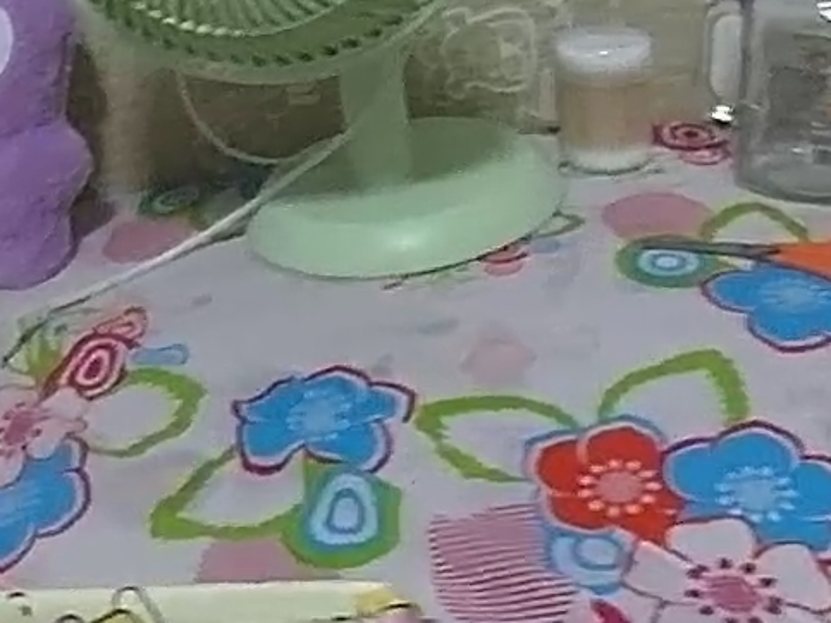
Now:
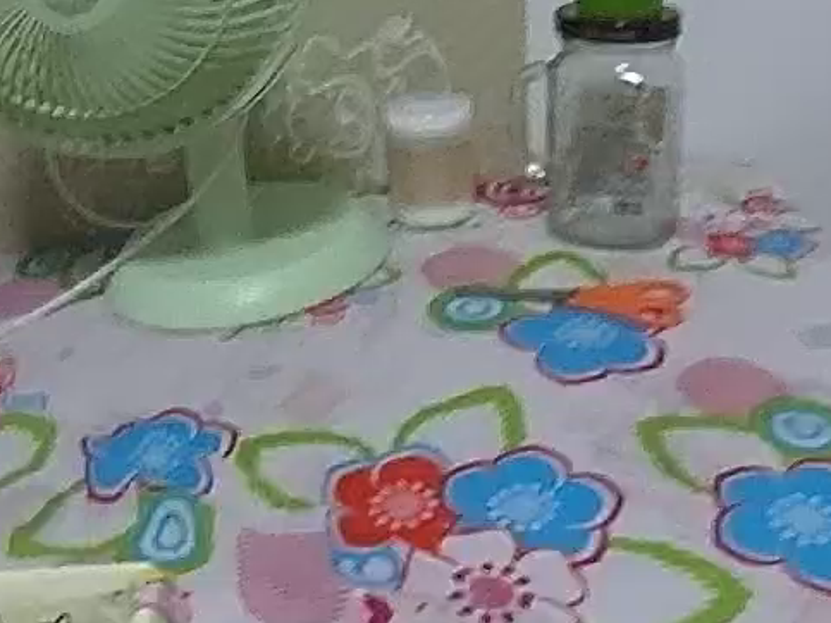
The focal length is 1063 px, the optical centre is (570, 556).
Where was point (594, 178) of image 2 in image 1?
[790, 124]
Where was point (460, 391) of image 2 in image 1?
[666, 355]
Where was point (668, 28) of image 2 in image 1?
out of view
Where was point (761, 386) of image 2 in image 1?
out of view
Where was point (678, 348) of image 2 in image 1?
out of view
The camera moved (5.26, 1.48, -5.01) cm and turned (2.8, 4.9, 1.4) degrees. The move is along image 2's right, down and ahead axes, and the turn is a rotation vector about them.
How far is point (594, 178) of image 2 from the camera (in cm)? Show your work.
Same point in image 1: (790, 124)
Lens distortion: too large to triangulate
Depth by eye ≈ 58.6 cm
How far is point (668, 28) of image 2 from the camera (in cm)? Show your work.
Same point in image 1: out of view, so can't triangulate
Depth by eye ≈ 53.3 cm
